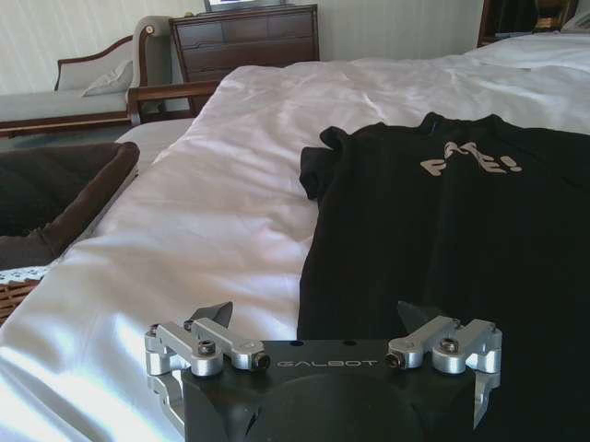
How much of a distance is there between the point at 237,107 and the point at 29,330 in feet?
2.64

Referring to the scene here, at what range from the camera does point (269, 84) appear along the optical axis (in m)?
1.22

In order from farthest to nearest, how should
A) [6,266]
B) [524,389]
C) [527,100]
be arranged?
[527,100] → [6,266] → [524,389]

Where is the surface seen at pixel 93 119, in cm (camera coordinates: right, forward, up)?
(-156.2, 277.0, 82.4)

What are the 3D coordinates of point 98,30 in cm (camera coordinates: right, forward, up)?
(-171.3, 310.1, 168.9)

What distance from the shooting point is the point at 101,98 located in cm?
273.6

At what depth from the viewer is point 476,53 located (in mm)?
1534

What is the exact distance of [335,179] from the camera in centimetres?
45.9

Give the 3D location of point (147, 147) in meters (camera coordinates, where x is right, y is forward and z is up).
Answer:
(-0.532, 1.294, 0.281)

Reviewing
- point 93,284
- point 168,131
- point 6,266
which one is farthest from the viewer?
point 168,131

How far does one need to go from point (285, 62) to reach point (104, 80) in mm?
1406

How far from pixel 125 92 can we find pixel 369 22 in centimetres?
216.7

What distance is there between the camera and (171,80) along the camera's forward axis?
315.0 centimetres

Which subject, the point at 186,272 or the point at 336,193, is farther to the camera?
the point at 336,193

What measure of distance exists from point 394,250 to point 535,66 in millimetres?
1153

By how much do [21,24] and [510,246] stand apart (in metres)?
4.08

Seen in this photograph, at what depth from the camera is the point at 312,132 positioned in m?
0.72

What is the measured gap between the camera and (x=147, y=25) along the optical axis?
251.2 centimetres

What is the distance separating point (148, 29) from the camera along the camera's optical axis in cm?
252.6

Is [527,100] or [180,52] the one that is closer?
[527,100]

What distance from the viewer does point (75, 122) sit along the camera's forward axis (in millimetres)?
2777

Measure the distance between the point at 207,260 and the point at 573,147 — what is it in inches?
21.51

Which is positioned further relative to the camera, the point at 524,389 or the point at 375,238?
the point at 375,238
